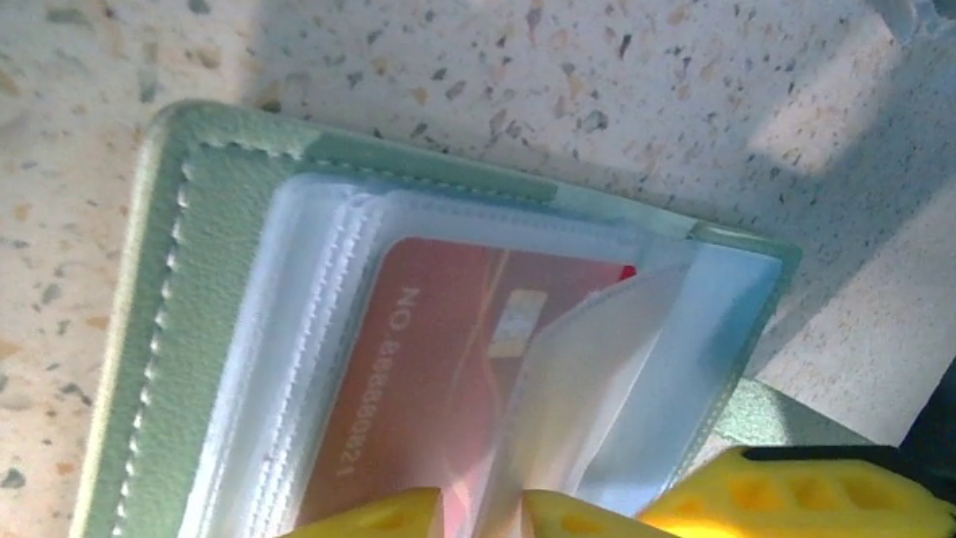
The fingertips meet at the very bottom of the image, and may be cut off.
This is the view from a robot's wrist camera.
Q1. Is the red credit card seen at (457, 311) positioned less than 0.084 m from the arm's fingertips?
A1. Yes.

